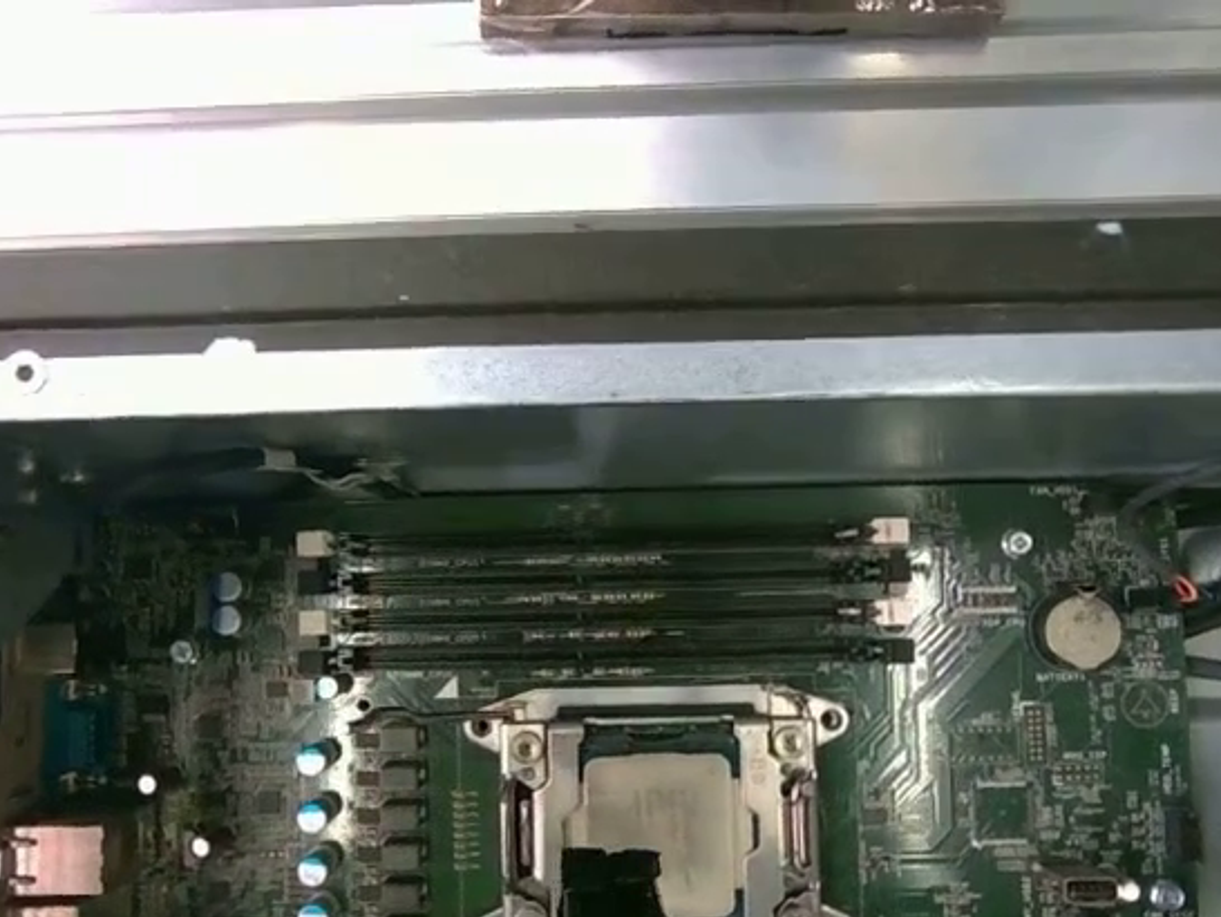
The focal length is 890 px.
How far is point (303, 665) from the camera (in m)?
0.224
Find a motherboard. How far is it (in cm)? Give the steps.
Pixel: (879, 714)
Opposite edges: (43, 773), (1186, 773)
Size in pixels = 1186 - 43 = 1143 px
True size ~ 30.4 cm
Distance from the camera = focal length * true size / size in pixels = 890 * 30.4 / 1143 = 23.7 cm
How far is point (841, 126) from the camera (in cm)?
27.2
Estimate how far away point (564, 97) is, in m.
0.275
